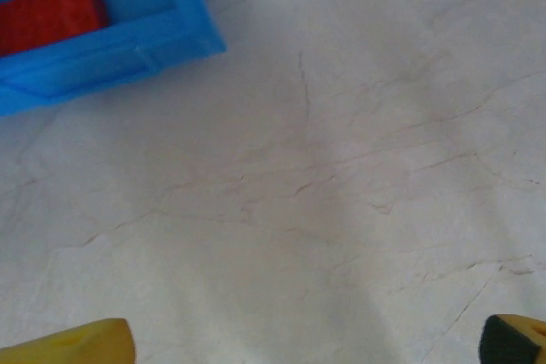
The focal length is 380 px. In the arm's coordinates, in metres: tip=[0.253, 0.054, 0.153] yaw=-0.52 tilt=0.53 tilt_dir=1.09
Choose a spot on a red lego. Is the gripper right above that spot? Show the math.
Red lego: at (45, 17)
Spot straight below the gripper: (313, 268)
Error right in the picture ≈ -0.157 m
Error up in the picture ≈ 0.151 m
Picture right, in the arm's axes = (cos(yaw), sin(yaw)) = (cos(-0.52), sin(-0.52)) = (0.868, -0.497)
Picture up, in the arm's axes = (-sin(yaw), cos(yaw)) = (0.497, 0.868)
Move = error right · picture right + error up · picture up = -0.157 · (0.868, -0.497) + 0.151 · (0.497, 0.868) = (-0.061, 0.209) m
Target = tip + move = (0.253, 0.054) + (-0.061, 0.209) = (0.192, 0.263) m
Length of the move = √((-0.061)² + 0.209²) = 0.218 m
Lined up (within 0.02 m)? 0.218 ≥ 0.02, so no
